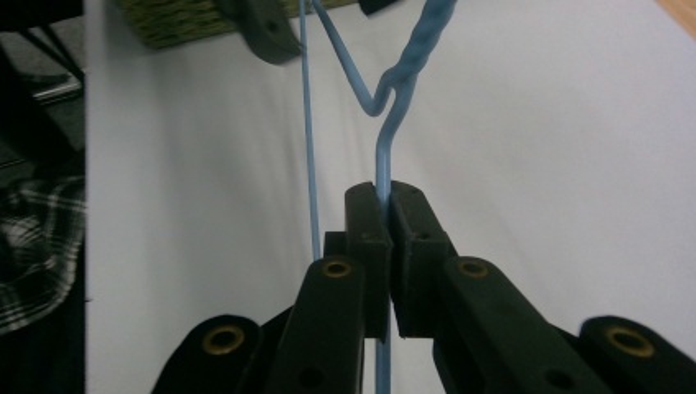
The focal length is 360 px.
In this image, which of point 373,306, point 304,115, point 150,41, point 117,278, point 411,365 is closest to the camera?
point 373,306

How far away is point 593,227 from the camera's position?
235 mm

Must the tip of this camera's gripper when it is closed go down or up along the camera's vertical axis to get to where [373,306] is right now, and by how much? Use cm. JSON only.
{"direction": "down", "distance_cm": 1.7}

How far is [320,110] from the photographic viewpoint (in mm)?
281

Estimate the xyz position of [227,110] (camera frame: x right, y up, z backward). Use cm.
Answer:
(-9.5, 6.8, -28.4)

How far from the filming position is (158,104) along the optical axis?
0.947 feet

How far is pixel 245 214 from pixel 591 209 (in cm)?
23.7

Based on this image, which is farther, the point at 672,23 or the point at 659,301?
the point at 672,23

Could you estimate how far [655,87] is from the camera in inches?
10.98

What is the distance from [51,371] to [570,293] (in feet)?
1.15

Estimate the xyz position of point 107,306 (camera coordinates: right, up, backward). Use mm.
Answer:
(-153, -70, -226)

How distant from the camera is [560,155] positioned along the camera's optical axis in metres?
0.26

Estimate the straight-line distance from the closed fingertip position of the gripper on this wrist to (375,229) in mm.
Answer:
30

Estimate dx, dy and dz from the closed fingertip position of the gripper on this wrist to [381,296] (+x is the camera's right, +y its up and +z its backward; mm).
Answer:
(-1, -15, 35)

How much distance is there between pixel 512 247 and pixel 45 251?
367 mm

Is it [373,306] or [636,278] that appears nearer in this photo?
[373,306]

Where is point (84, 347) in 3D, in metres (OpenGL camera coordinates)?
(-0.189, -0.109, -0.255)

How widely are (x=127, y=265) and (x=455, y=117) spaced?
256 millimetres

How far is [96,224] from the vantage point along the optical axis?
0.817 ft

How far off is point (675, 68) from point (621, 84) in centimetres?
4.9

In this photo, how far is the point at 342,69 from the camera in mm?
296

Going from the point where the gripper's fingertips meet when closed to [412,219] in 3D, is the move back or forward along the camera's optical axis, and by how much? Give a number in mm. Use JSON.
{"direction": "back", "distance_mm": 27}

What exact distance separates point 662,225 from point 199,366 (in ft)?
0.96

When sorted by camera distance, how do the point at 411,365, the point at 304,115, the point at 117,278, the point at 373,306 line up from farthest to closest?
the point at 304,115
the point at 117,278
the point at 411,365
the point at 373,306

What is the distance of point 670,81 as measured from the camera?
0.28m

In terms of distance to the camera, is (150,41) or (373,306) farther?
(150,41)

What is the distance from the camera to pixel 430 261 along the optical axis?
7.6 cm
